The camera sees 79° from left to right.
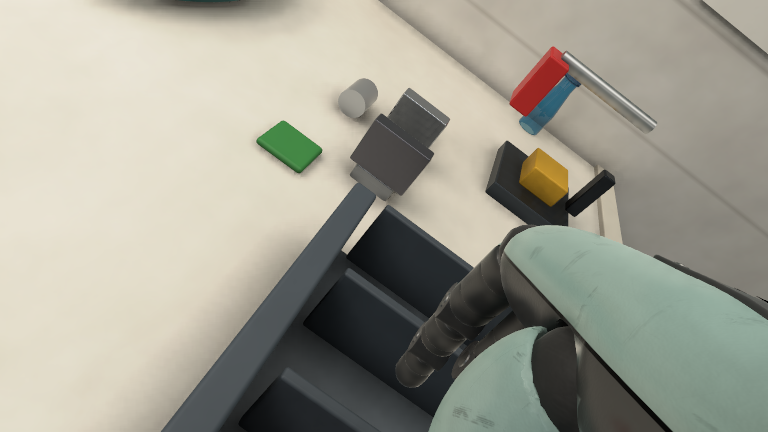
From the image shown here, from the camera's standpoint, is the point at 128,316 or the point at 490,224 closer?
the point at 128,316

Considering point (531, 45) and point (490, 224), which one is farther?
point (531, 45)

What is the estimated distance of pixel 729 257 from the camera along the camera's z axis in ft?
3.19

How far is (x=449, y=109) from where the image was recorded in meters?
0.77

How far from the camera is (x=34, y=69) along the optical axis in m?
0.38

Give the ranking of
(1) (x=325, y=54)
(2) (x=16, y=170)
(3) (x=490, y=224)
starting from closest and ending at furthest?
(2) (x=16, y=170) < (3) (x=490, y=224) < (1) (x=325, y=54)

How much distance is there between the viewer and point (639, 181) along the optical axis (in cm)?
94.9

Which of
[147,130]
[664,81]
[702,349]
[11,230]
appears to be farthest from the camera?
[664,81]

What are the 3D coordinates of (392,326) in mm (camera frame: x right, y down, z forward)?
(6, 74, 312)

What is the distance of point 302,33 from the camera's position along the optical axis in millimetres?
669

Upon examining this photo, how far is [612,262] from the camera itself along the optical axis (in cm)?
9.1

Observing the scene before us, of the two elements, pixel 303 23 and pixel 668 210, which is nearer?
pixel 303 23

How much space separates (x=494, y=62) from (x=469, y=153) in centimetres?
31.1

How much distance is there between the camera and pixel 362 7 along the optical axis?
857 mm

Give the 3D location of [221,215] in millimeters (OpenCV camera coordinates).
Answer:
(-135, 0, 388)

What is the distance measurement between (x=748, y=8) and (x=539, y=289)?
910 millimetres

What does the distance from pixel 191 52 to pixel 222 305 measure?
12.17 inches

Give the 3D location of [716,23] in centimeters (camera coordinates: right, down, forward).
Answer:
(55.0, -31.8, 77.4)

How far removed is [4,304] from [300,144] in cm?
28.7

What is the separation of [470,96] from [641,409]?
839 mm

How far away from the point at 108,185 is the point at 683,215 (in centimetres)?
101.8

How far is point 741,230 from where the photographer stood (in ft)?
3.07

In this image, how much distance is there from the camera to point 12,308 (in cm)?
26.8
